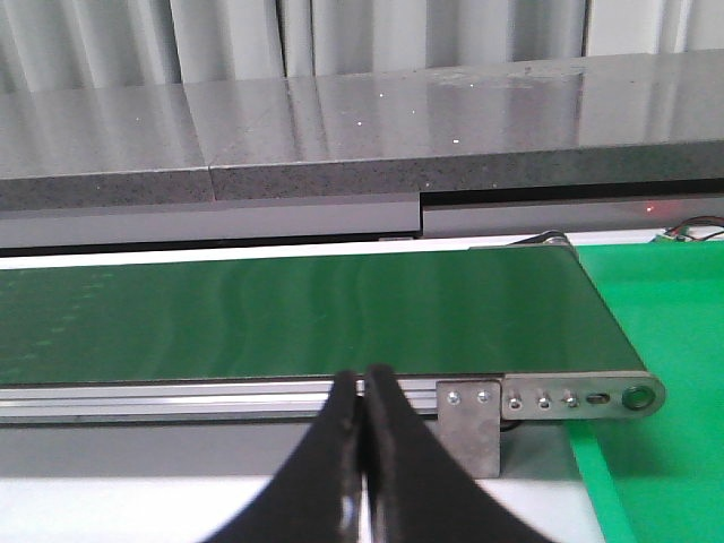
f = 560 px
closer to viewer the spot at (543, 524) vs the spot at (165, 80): spot at (543, 524)
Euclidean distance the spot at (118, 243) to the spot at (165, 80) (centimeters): 68.8
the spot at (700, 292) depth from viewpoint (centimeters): 47.1
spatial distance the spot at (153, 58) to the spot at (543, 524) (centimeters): 118.3
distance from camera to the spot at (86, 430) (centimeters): 38.4
